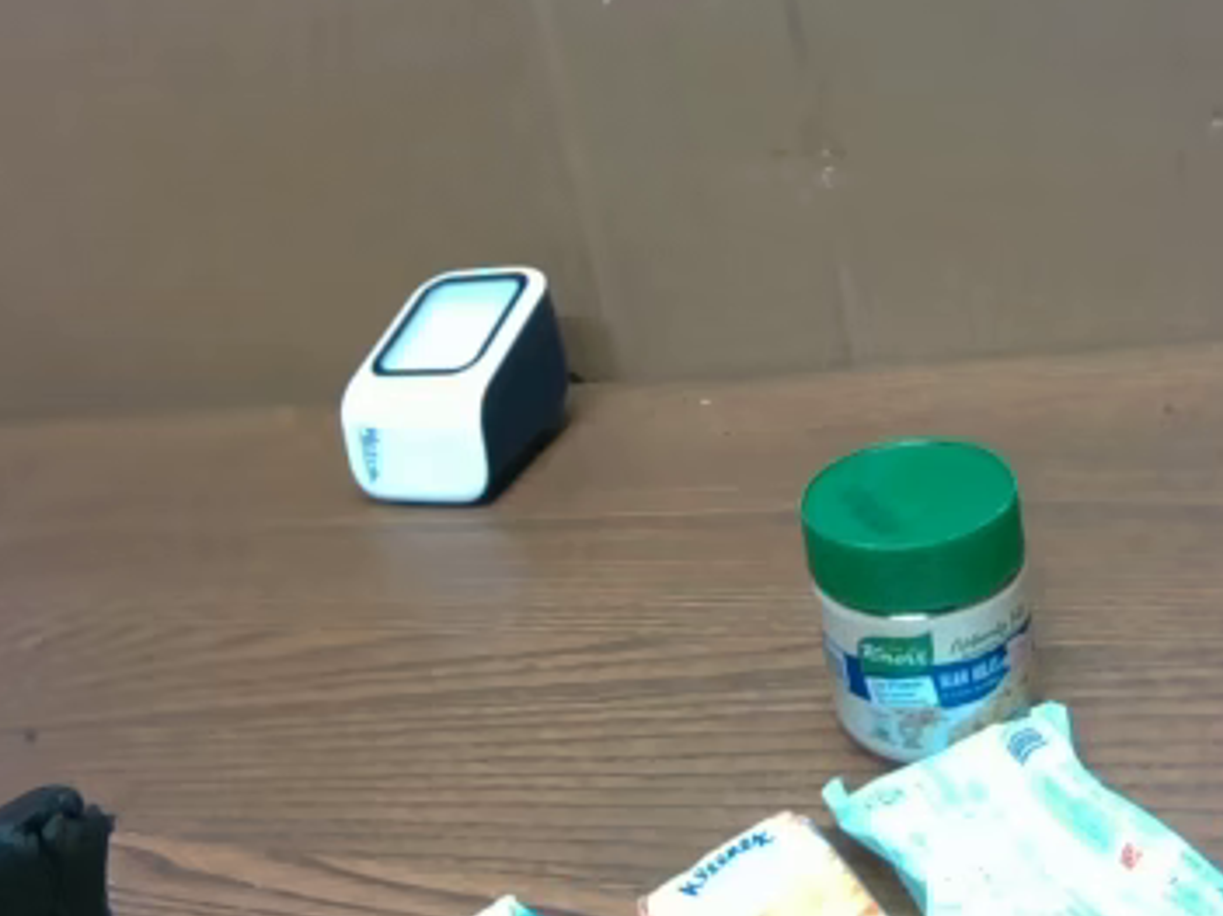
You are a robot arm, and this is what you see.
the teal plastic packet at x=1078, y=907 depth from viewpoint:
261 mm
the green-lidded jar est. width:
60 mm
the green-lidded jar maximum length:
93 mm
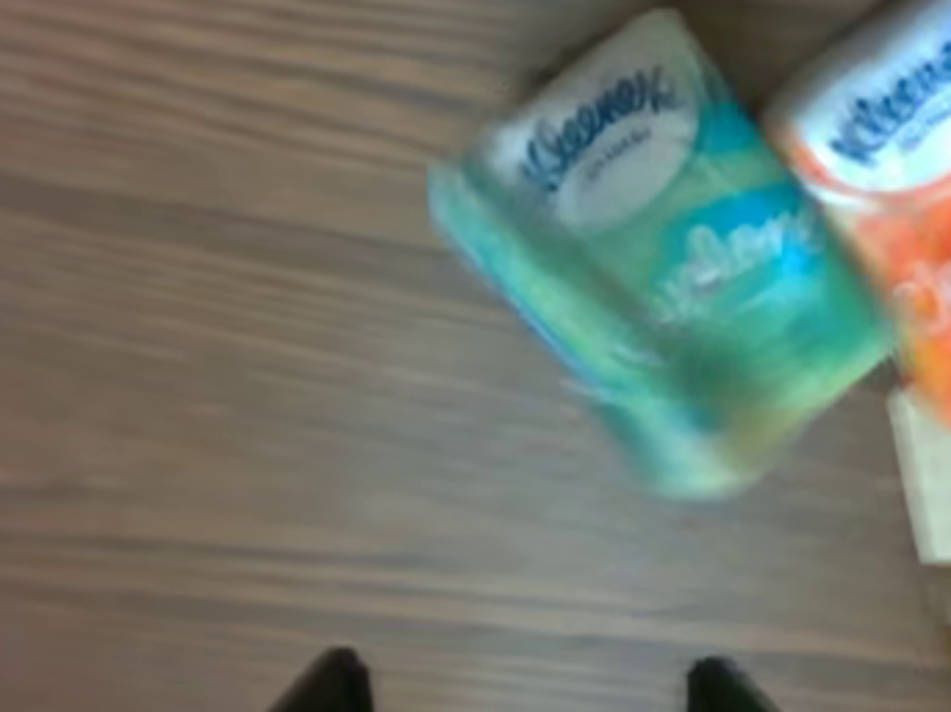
the teal plastic packet at x=625, y=209 depth from viewpoint:
155 mm
the teal plastic packet at x=625, y=209 est. width:
52 mm
the teal plastic packet at x=625, y=209 maximum length:
79 mm
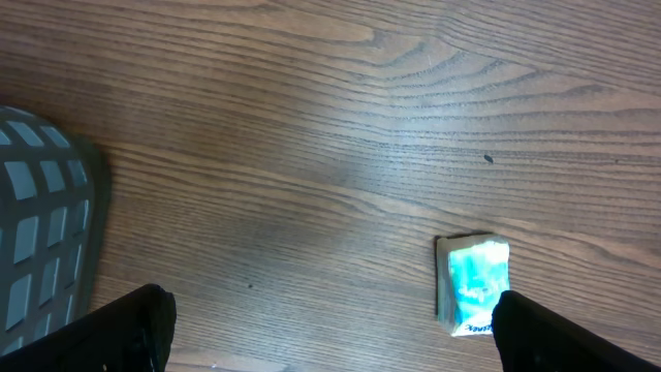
the grey basket depth from viewpoint:
184 mm
